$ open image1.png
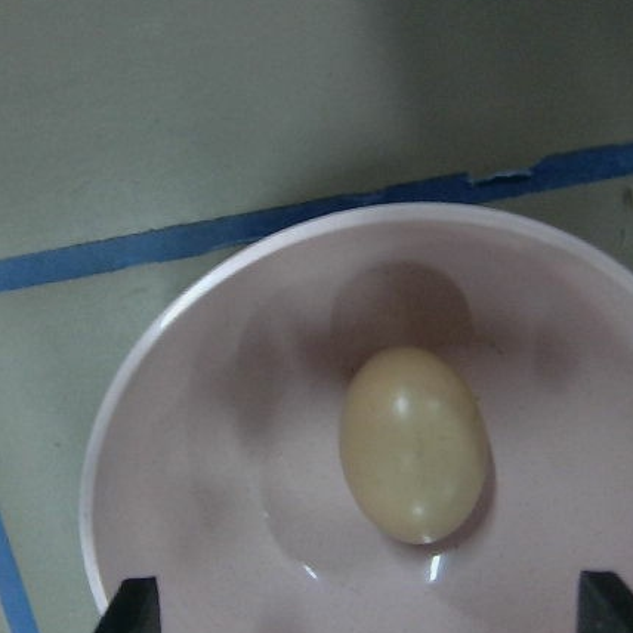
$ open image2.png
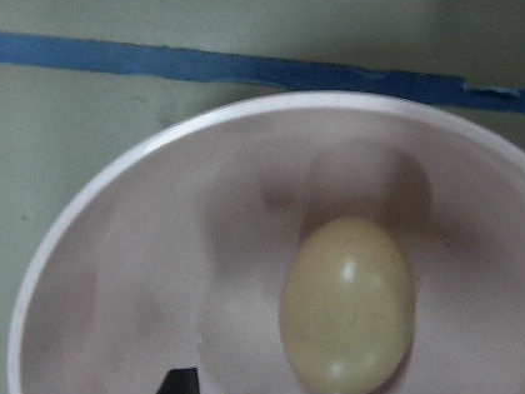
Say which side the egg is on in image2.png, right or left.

Right

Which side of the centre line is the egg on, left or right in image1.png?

Right

